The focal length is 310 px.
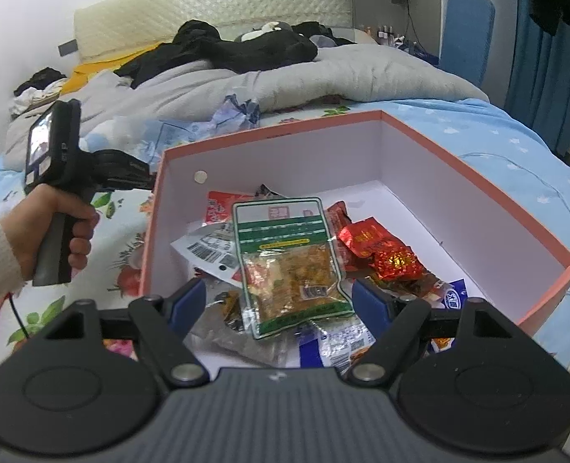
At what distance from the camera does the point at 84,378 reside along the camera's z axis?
0.049m

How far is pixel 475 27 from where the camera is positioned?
1100 mm

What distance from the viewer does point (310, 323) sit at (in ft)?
0.870

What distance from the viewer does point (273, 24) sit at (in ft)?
4.337

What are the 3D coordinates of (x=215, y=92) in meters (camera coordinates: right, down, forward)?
(-0.161, -0.322, 0.658)

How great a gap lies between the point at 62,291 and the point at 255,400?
1.362ft

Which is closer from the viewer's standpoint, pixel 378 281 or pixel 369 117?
pixel 378 281

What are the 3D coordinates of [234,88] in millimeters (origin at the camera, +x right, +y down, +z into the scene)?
(-117, -333, 664)

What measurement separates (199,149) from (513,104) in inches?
91.91

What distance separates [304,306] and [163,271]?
125 millimetres

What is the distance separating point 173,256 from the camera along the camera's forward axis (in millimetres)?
289

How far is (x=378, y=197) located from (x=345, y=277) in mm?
182

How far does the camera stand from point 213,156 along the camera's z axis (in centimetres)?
38.2

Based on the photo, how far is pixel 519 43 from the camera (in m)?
1.369

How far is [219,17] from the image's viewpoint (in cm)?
151.8

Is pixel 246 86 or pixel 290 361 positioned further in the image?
pixel 246 86

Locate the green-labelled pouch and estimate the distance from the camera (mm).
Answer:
(291, 260), 302 mm
